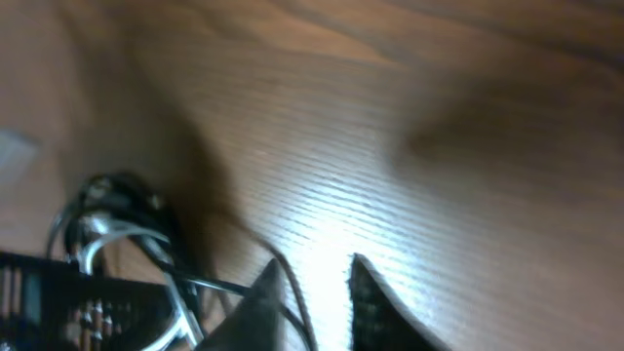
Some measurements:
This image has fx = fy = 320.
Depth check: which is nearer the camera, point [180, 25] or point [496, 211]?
point [496, 211]

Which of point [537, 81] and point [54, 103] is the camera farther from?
point [54, 103]

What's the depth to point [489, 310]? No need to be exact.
~13 cm

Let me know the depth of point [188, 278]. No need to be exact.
~19 cm

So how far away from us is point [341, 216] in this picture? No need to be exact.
~15 cm

